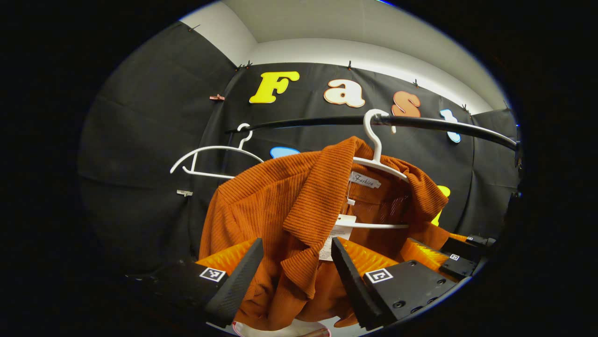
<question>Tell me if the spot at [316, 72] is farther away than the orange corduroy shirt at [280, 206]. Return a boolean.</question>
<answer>True</answer>
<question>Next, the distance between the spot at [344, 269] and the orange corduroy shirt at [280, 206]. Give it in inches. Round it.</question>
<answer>4 inches.</answer>
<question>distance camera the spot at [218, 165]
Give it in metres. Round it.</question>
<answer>0.84 metres.</answer>
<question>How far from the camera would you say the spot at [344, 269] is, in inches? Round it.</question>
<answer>4 inches.</answer>
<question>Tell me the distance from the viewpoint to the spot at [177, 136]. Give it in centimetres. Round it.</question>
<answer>64 centimetres.</answer>
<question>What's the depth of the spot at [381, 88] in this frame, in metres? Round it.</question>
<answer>0.66 metres.</answer>
